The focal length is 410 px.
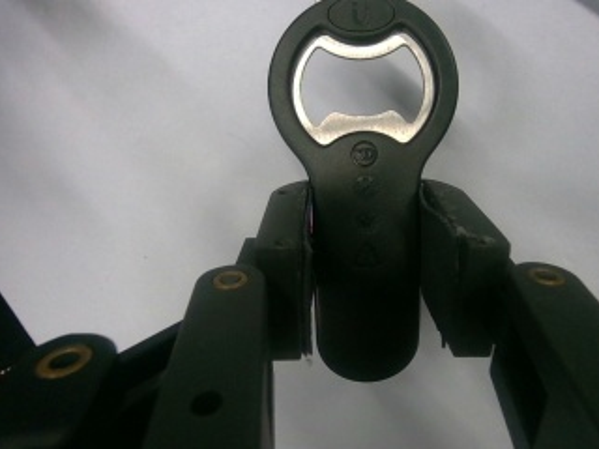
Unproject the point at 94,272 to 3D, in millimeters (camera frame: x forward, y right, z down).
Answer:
(175, -84, 20)

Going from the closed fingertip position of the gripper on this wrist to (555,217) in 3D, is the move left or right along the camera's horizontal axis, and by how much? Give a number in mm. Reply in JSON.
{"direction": "right", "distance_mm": 54}

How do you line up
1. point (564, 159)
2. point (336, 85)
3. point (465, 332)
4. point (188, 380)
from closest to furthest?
point (188, 380) < point (465, 332) < point (564, 159) < point (336, 85)

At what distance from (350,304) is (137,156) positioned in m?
0.116

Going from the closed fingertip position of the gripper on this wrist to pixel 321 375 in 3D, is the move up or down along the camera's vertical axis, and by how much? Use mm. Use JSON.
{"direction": "down", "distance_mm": 44}

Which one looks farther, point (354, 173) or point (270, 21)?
point (270, 21)

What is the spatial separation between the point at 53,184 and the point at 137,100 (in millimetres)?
55

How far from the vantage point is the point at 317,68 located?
0.138 meters

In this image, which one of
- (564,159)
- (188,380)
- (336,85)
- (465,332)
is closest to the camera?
(188,380)

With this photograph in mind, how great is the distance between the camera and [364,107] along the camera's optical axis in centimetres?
13.2

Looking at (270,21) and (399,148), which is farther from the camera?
(270,21)

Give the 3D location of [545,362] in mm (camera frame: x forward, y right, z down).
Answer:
(55, 35, 20)

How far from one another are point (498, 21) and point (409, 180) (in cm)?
6.9

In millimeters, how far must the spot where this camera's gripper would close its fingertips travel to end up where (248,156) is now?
60

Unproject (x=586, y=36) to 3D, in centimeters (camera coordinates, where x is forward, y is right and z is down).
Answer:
(10.7, 8.1, -5.3)

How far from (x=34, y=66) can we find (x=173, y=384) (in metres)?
0.197

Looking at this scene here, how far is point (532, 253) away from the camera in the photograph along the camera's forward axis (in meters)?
0.112

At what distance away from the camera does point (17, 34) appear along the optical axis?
0.650 ft

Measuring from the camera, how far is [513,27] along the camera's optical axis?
0.114m

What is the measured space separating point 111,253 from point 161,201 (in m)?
0.032

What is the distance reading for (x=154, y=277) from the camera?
163 millimetres

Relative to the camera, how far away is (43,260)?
0.610 feet

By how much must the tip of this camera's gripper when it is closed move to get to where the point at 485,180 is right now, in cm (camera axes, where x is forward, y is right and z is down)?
(0.5, 3.7, -2.0)

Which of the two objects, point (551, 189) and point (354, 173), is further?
point (551, 189)

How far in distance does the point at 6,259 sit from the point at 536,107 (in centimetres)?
22.2

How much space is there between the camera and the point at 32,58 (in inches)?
7.62

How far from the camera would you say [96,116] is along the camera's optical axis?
17.7cm
